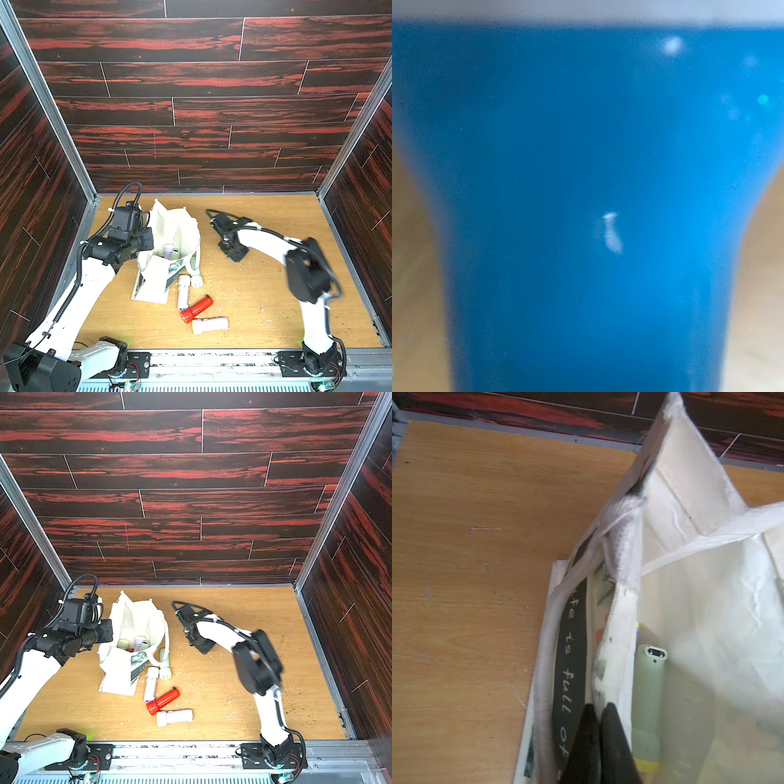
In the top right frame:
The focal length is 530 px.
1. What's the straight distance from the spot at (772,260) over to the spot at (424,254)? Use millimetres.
82 mm
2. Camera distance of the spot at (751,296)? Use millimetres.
124 mm
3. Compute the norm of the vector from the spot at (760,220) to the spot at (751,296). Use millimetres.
17 mm
